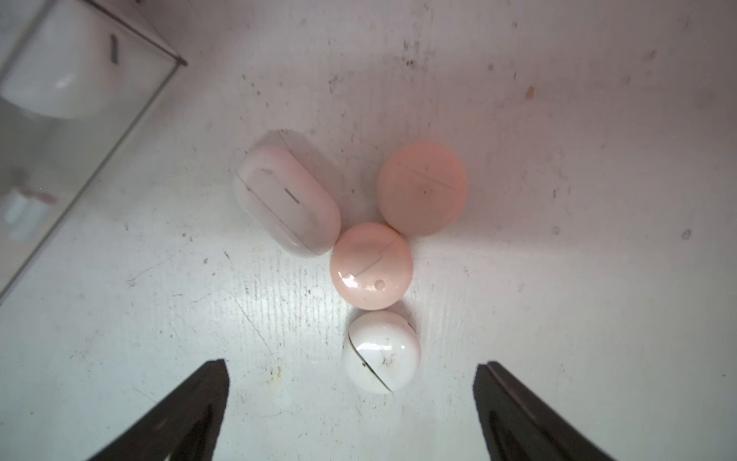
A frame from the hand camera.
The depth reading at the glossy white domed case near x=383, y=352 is sixteen centimetres.
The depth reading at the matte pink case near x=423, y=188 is fourteen centimetres.
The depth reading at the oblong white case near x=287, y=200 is fourteen centimetres.
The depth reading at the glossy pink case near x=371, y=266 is fifteen centimetres.
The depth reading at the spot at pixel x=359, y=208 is sixteen centimetres.
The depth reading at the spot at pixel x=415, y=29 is fourteen centimetres.
